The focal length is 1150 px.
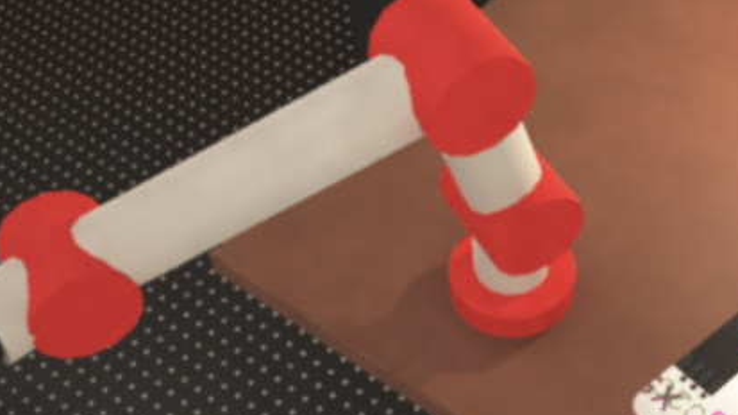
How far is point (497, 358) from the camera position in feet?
3.203

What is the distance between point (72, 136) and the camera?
2.550 m

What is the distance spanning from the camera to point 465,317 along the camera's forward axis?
99.6 cm

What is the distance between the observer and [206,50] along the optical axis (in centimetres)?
269.5

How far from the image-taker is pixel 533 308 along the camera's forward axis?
96.4 centimetres

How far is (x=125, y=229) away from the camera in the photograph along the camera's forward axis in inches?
31.76

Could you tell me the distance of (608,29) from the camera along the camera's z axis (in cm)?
123.3

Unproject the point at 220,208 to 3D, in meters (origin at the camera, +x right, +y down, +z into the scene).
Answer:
(-0.102, 0.001, 0.797)

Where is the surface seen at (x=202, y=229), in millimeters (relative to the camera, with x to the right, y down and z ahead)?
(-115, 16, 805)

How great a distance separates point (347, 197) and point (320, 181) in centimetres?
31.4

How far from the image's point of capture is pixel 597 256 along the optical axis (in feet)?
3.399

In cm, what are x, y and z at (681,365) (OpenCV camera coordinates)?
(26.0, 13.2, 95.2)

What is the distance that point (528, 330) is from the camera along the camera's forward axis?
3.204 ft
